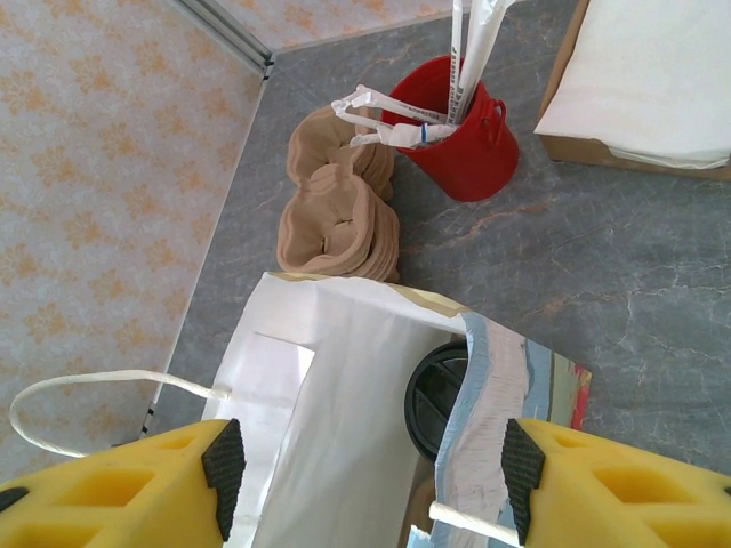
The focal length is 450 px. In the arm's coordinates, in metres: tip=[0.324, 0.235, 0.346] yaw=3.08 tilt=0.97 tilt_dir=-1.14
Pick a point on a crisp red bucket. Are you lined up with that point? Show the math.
Crisp red bucket: at (463, 154)
Spot straight below the gripper: (612, 438)
Gap right in the image: about -0.066 m
Gap up in the image: about 0.235 m
Image right, in the arm's axes = (cos(yaw), sin(yaw)) = (cos(3.08), sin(3.08)) = (-0.998, 0.062)
Image up, in the arm's axes = (-sin(yaw), cos(yaw)) = (-0.062, -0.998)
Move = gap right * image right + gap up * image up = -0.066 * (-0.998, 0.062) + 0.235 * (-0.062, -0.998) = (0.051, -0.239) m
Target = tip + move = (0.324, 0.235) + (0.051, -0.239) = (0.375, -0.004) m
Distance to move = sqrt(0.051^2 + (-0.239)^2) = 0.244 m
Lined up (within 0.02 m)? 0.244 >= 0.02, so no
